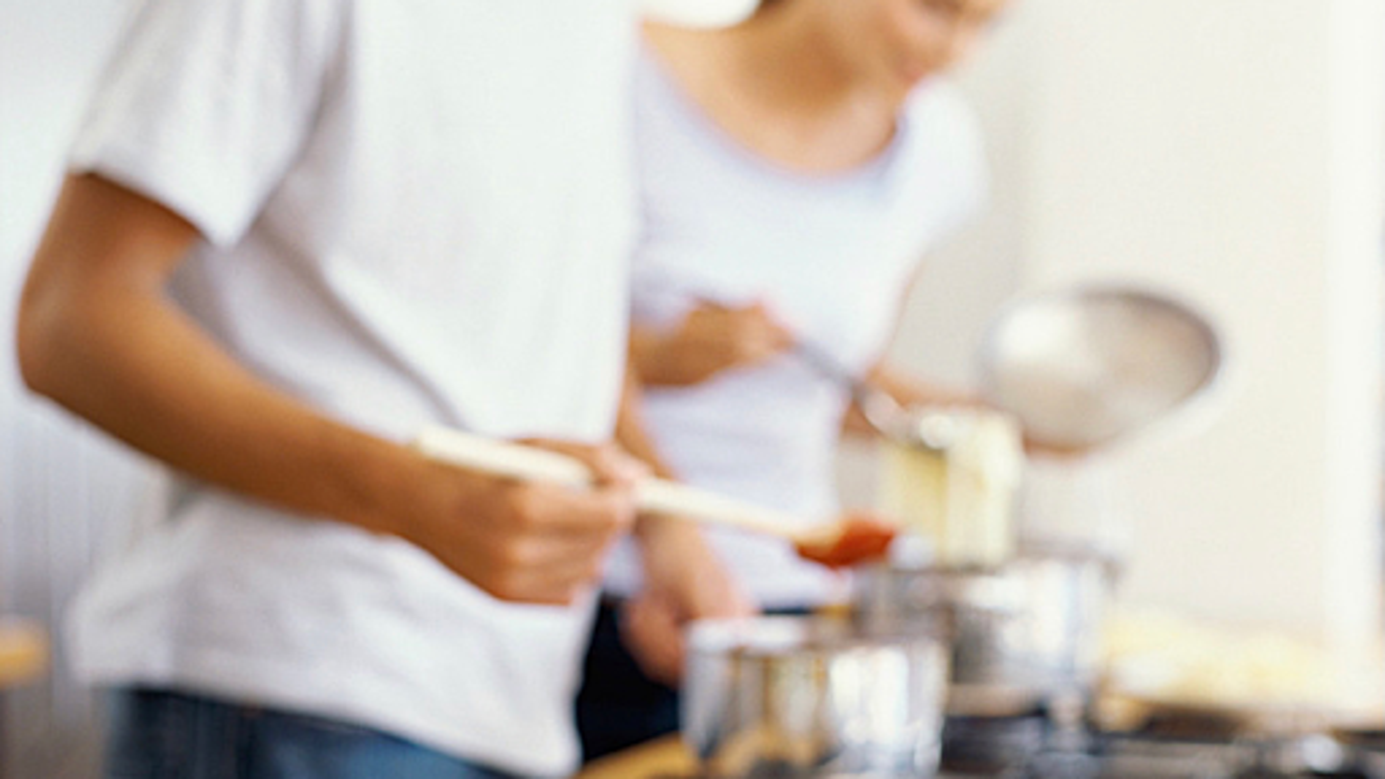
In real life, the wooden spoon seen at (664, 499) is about twenty-eight centimetres long.
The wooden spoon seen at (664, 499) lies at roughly one hundred fifty-five centimetres from the camera.
